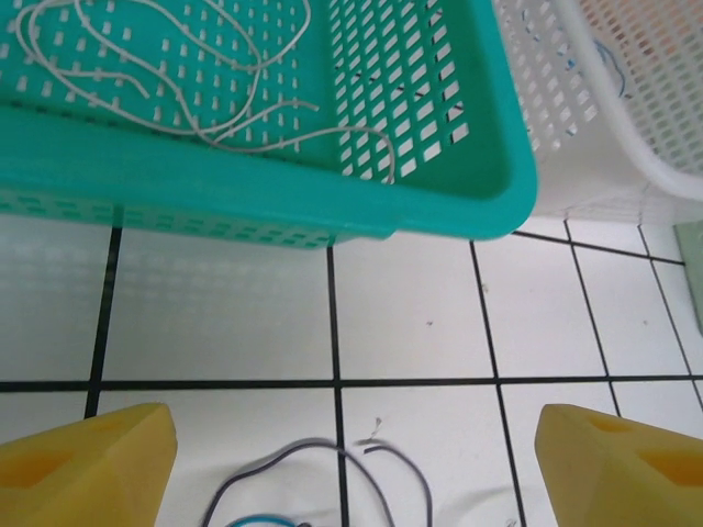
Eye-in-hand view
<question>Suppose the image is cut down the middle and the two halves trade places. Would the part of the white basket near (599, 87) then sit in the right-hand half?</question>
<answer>No.</answer>
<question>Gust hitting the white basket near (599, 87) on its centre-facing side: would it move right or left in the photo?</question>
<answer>Right.</answer>
